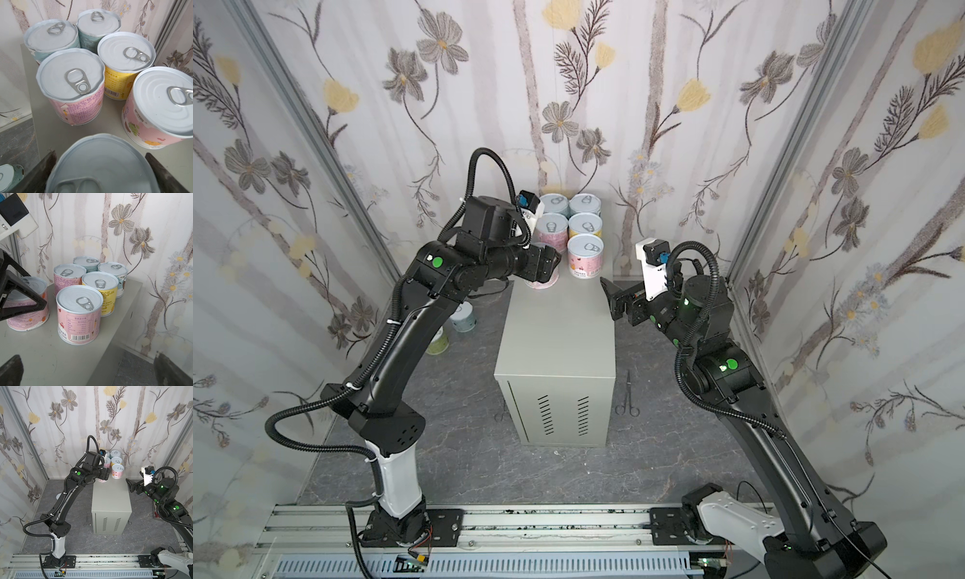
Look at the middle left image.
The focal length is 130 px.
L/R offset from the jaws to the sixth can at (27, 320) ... 99 millimetres left
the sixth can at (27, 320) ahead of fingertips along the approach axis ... 114 millimetres
